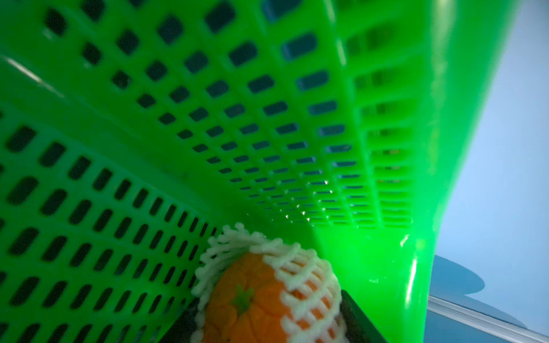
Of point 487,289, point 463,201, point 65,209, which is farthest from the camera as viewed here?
point 487,289

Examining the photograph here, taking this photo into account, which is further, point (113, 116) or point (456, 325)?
point (456, 325)

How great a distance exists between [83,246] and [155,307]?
0.04 meters

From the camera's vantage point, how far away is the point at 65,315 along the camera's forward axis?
6.3 centimetres

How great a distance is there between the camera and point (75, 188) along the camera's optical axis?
0.202 ft

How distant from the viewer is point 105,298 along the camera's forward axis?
73 mm

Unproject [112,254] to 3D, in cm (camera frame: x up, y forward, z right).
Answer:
(-2.6, 7.2, -6.0)

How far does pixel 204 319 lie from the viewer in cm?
7.4

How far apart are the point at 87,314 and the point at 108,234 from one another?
0.088ft

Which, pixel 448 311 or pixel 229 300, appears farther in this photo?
pixel 448 311

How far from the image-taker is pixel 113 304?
0.240 feet

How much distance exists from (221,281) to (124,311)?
4.0 cm

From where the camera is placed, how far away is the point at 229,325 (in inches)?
2.54

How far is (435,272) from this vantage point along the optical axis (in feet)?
1.24

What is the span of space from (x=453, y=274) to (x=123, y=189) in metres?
0.50

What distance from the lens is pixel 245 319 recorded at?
0.208ft

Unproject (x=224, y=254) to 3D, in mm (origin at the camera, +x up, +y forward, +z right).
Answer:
(-32, 92, -23)
